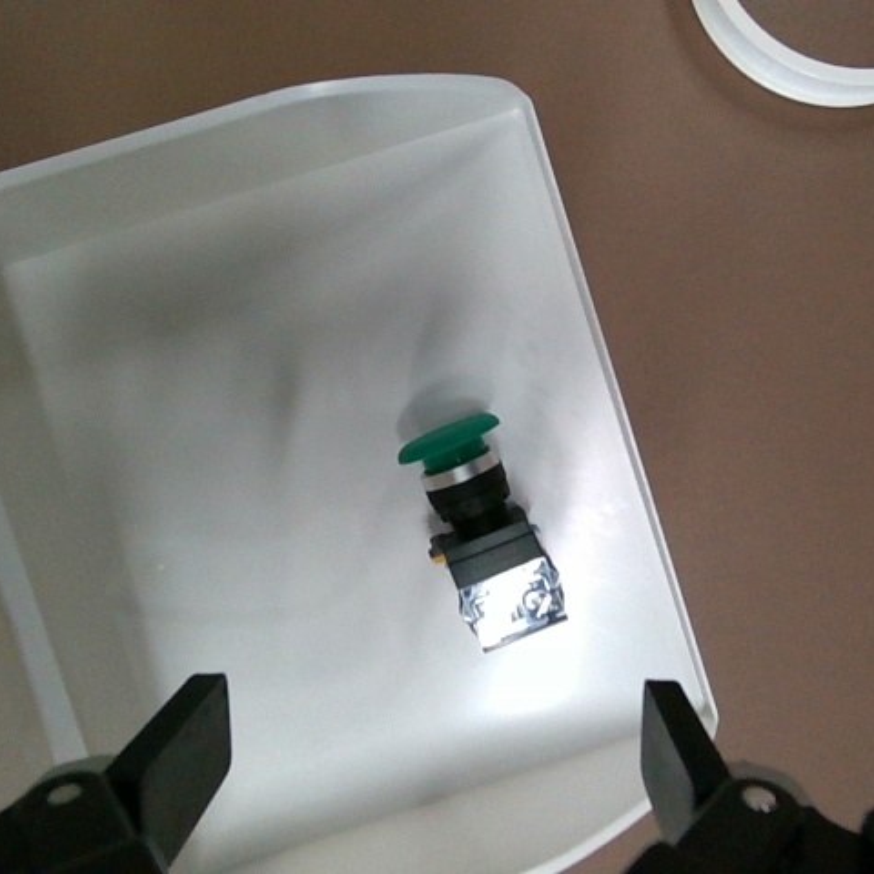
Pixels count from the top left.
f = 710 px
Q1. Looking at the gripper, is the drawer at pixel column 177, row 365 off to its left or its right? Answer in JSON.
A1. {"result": "left"}

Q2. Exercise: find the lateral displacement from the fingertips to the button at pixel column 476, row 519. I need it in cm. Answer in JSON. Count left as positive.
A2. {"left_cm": -0.7}

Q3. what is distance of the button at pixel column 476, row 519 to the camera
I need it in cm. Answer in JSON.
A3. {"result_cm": 25.0}

